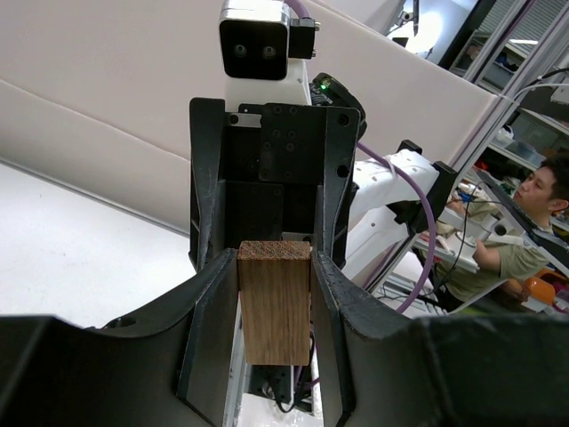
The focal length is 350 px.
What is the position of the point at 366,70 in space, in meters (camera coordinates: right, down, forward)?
(0.156, -0.289, 0.677)

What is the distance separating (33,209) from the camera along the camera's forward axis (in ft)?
2.124

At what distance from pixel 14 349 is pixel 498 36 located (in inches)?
39.43

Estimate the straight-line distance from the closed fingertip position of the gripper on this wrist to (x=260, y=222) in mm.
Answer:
87

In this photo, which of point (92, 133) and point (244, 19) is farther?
point (92, 133)

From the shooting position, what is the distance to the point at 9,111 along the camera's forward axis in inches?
28.35

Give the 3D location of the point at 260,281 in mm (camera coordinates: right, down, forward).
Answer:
(-11, 26, 143)

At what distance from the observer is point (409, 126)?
2.371ft

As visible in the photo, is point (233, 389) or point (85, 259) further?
point (85, 259)

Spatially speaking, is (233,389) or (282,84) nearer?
(282,84)

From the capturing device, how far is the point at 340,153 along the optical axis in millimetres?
210

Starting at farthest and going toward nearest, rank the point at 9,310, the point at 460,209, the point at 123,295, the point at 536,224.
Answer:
the point at 460,209, the point at 536,224, the point at 123,295, the point at 9,310

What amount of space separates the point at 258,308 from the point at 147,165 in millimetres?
708

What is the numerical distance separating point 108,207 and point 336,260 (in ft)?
2.256

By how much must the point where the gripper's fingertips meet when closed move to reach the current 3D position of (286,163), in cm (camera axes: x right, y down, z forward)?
(0.6, -5.2, 7.6)

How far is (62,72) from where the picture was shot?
2.245 ft

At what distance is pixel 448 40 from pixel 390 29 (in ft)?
7.587

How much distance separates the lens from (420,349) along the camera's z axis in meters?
0.035

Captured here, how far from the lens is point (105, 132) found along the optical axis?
73.8 cm

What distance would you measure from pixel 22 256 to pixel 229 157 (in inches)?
20.27

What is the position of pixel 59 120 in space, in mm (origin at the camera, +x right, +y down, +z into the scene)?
(-482, -207, 727)

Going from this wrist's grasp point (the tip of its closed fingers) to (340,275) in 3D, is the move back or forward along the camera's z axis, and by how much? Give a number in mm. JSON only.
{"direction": "back", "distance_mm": 39}

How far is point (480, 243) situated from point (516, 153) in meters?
2.987

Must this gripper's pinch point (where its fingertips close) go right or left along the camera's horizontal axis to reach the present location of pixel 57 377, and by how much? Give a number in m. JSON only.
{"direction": "left", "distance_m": 0.020}

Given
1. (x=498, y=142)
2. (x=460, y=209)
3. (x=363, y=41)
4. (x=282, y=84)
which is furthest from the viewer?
(x=498, y=142)

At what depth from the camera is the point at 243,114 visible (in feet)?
0.747

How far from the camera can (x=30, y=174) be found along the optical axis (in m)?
0.728
